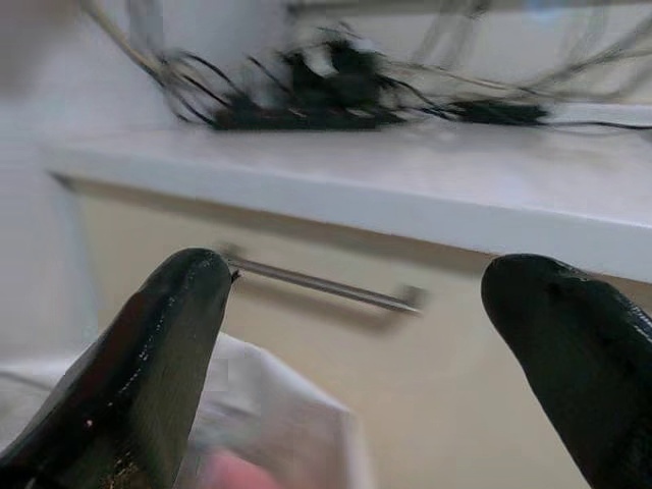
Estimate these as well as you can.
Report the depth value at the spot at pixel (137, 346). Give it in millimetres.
61 millimetres.

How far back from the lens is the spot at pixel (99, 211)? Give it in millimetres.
486 millimetres.

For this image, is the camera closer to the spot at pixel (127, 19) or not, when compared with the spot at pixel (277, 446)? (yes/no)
No.

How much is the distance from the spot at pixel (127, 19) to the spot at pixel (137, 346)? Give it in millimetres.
595 millimetres.

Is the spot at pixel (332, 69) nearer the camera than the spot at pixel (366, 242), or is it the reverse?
The spot at pixel (366, 242).

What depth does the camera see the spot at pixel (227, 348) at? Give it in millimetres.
361 millimetres.

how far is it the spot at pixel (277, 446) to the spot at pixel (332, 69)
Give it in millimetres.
581 millimetres.

